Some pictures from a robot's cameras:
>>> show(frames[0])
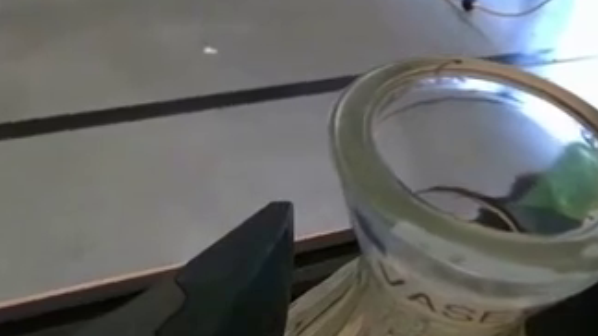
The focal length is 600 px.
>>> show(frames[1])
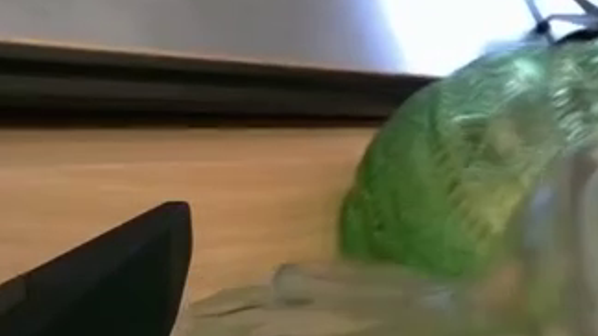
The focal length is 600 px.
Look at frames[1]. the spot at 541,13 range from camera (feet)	8.5
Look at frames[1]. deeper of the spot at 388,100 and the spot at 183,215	spot at 388,100
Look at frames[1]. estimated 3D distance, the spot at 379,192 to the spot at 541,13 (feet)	9.0
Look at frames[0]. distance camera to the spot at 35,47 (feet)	6.2
